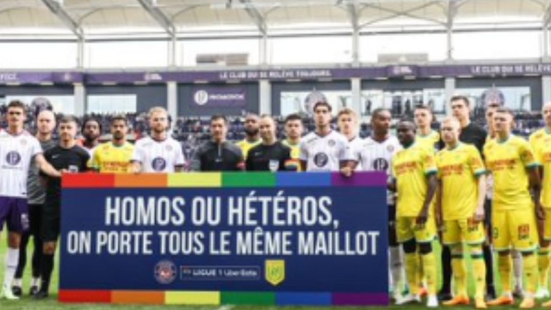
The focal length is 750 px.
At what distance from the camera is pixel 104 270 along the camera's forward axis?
7.13m

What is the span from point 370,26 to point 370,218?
32.3 m

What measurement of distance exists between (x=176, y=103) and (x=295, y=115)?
1248 inches

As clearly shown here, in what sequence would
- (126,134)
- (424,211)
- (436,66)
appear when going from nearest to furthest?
(424,211)
(126,134)
(436,66)

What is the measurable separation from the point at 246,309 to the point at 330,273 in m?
0.83

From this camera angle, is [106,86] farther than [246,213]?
Yes

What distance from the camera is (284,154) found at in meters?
7.67

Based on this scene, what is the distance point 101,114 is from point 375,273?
1345 inches

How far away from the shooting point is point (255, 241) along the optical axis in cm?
693

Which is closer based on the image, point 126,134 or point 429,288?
point 429,288

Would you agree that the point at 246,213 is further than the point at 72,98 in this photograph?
No

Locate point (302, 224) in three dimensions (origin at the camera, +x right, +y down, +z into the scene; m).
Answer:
(0.25, 0.64, 6.90)

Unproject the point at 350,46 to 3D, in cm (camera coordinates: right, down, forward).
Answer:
(383, -554, 3831)

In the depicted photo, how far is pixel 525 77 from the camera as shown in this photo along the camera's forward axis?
3633 cm

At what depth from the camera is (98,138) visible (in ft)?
28.1

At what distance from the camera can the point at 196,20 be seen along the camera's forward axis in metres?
38.1

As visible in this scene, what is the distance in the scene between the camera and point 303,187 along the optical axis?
693 cm

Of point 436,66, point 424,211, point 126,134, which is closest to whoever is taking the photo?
point 424,211

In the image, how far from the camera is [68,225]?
7289 mm

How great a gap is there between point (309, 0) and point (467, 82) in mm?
8966

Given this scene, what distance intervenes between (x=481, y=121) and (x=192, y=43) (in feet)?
50.4

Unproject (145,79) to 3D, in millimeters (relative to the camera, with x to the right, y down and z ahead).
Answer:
(-6710, -3917, 38995)

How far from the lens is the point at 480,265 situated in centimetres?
682
